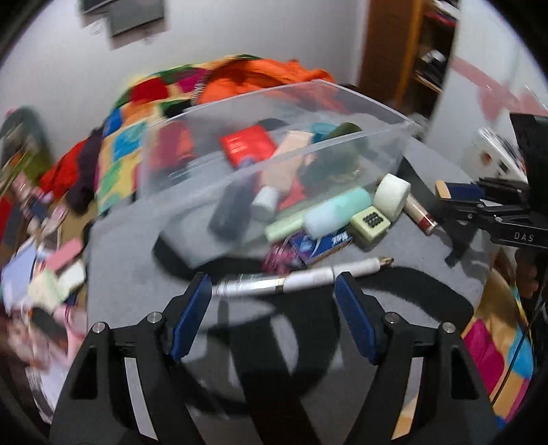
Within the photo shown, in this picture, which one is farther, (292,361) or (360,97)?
(360,97)

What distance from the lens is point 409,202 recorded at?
179 mm

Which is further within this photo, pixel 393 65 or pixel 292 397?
pixel 393 65

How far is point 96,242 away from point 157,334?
0.207 m

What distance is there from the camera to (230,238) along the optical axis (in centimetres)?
16.4

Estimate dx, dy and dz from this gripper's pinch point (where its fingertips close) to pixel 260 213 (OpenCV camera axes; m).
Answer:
(-0.010, -0.041, 0.030)

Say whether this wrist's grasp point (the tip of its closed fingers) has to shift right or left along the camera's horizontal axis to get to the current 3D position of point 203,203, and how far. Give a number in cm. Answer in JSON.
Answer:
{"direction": "left", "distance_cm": 4.4}

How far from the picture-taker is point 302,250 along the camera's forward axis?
16.1 cm

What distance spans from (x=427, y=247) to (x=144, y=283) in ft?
0.858

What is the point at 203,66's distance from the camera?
656 mm

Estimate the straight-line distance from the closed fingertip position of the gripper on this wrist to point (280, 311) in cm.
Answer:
3.0

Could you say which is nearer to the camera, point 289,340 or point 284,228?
point 289,340

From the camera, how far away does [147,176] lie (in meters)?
0.138

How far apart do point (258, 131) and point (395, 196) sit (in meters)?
0.177

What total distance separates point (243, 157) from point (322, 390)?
22.8cm

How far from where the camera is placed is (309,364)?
11.1 cm

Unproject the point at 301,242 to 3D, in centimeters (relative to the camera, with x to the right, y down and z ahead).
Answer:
(2.2, 1.7, 16.6)

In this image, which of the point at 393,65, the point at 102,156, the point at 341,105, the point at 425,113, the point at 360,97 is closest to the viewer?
the point at 360,97

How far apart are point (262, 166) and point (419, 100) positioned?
5.623ft

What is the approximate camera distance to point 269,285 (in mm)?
142

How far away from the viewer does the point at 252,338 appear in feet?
0.414

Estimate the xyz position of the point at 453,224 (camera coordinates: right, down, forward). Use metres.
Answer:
(0.202, 0.003, 0.173)

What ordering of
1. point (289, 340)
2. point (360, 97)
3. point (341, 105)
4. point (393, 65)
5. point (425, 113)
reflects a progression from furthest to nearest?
point (393, 65) > point (425, 113) > point (341, 105) > point (360, 97) > point (289, 340)

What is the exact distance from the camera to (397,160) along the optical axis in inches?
8.29

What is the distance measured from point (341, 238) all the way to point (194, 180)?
181 mm

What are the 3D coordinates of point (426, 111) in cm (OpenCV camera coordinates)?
(119.4, -86.4, 116.1)

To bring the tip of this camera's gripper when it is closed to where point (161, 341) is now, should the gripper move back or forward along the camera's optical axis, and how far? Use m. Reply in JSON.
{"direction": "back", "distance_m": 0.071}
